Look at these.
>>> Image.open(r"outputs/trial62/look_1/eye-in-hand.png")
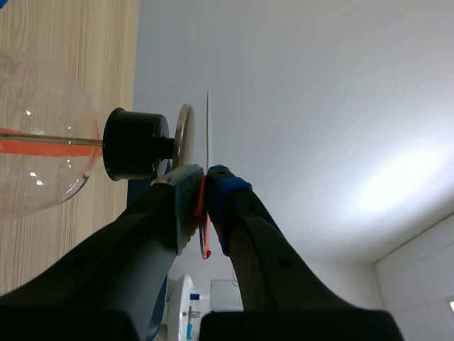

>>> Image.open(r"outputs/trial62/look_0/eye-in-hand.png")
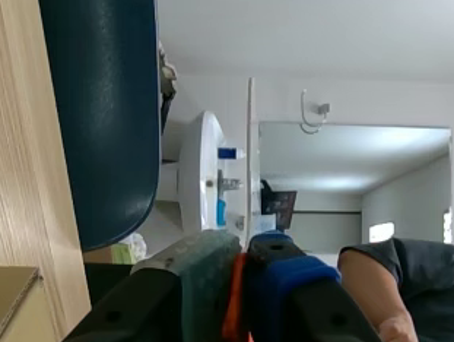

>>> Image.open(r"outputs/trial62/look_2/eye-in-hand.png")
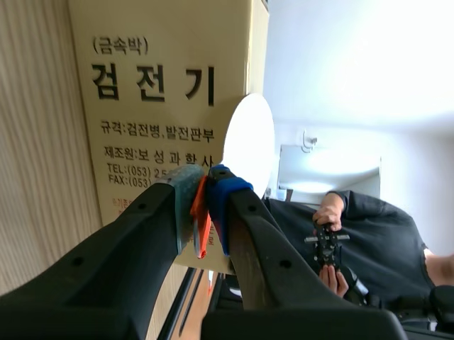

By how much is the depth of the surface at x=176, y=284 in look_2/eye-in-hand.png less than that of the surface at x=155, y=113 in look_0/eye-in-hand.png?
8.8 inches

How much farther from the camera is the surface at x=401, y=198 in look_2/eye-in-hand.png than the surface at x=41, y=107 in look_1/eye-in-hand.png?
93.4 inches

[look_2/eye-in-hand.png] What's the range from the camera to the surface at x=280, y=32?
61.4 inches

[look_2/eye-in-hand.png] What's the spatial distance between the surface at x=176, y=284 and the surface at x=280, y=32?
60.4 inches

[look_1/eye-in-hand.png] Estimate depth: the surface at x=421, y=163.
58.5 inches

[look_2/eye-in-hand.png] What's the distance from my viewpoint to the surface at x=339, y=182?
121.0 inches

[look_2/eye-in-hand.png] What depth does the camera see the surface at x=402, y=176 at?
99.6 inches

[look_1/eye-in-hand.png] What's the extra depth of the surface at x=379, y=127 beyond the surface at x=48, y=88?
45.4 inches

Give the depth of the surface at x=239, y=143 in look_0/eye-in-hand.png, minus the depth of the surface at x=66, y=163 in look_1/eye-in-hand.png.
102.9 inches

